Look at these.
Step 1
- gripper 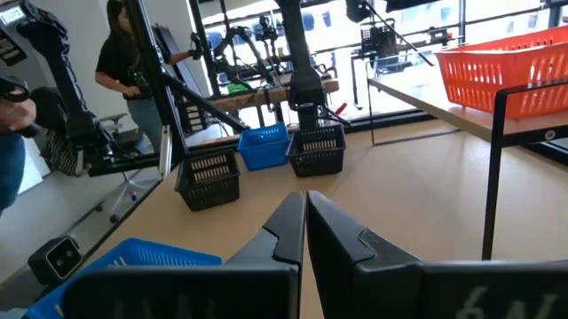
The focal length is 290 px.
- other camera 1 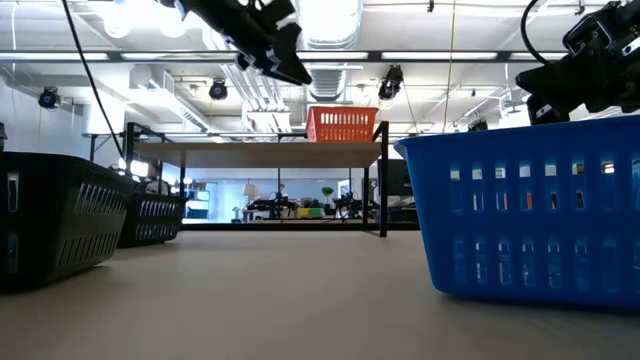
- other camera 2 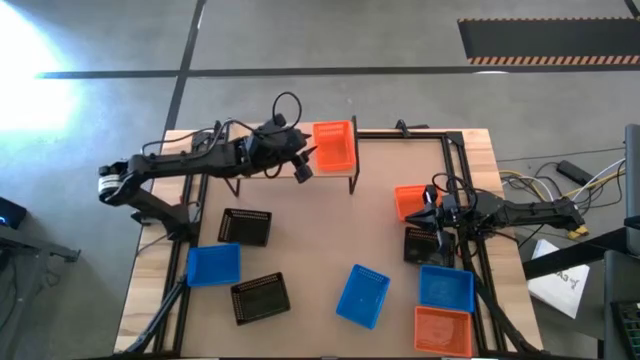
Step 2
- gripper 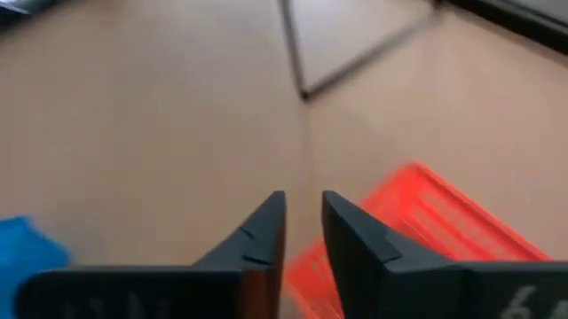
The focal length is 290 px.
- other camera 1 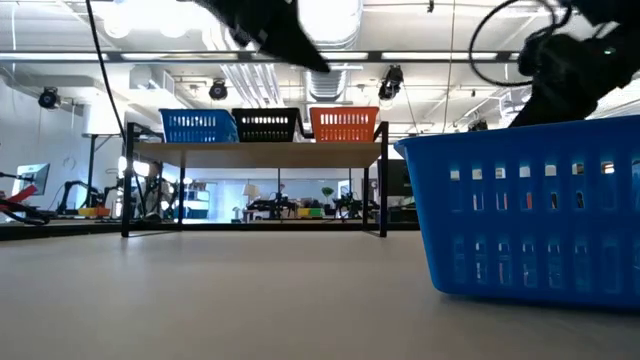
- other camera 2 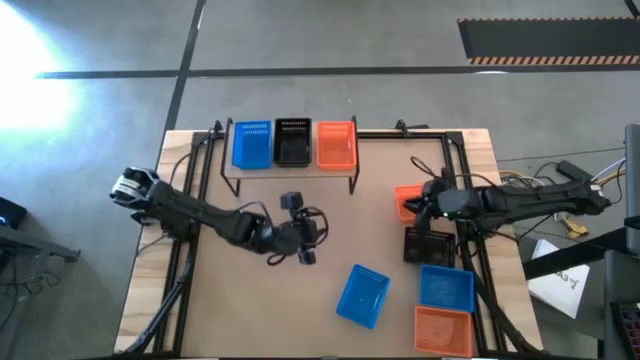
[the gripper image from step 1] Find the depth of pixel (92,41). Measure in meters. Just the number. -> 3.07
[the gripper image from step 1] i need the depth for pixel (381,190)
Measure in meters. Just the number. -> 0.47
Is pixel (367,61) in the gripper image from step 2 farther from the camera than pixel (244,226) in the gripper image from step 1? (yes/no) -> No.
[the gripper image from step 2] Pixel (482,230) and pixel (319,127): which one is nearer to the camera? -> pixel (482,230)
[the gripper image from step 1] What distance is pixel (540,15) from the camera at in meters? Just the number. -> 3.05
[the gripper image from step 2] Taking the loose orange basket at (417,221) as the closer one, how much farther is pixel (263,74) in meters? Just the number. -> 0.08
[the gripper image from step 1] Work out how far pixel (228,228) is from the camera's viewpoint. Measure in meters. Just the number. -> 0.45
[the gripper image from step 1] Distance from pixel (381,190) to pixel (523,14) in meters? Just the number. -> 3.87
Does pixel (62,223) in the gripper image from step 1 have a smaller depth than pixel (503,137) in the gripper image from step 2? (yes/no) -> No.
